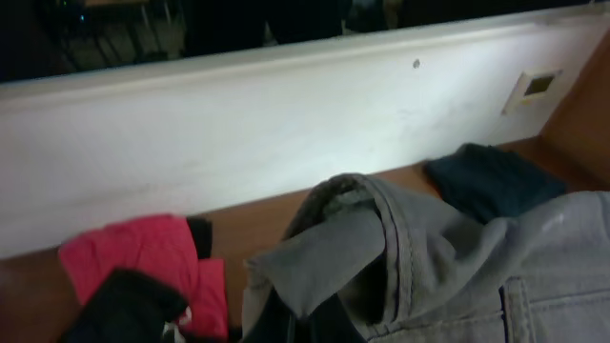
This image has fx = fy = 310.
[INFO] the spot at [302, 268] to the spot at [529, 113] straight line (millimetres): 1113
[INFO] camera-to-spot at [302, 268] distance (millimetres): 80
[INFO] point-to-point distance the spot at [346, 171]–the spot at [564, 100] (millimetres): 718
[INFO] viewer distance to the spot at [564, 100] (millimetres): 938
